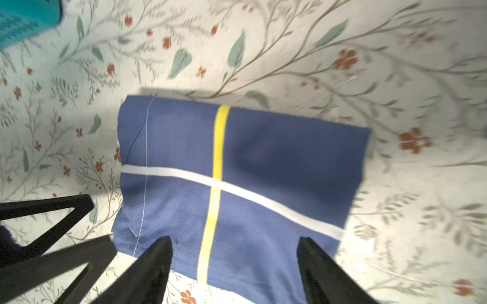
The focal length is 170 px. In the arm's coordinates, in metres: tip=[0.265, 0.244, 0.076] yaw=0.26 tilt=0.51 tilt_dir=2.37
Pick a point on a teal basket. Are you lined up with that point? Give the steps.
Teal basket: pixel (43, 12)
Spot straight below the gripper: (256, 208)
Offset right in the image: about -0.251 m
Offset up in the image: about 0.197 m
Image right, in the arm's axes = (cos(yaw), sin(yaw)) = (cos(0.26), sin(0.26)) = (0.966, 0.257)
Image up, in the arm's axes = (-sin(yaw), cos(yaw)) = (-0.257, 0.966)
Move = offset right * image right + offset up * image up = -0.251 * (0.966, 0.257) + 0.197 * (-0.257, 0.966) = (-0.293, 0.126) m
New position = tip + move = (0.265, 0.244) + (-0.293, 0.126) = (-0.028, 0.370) m
Distance to move = sqrt((-0.293)^2 + 0.126^2) = 0.319 m
Lined up (within 0.02 m)? 0.319 >= 0.02, so no
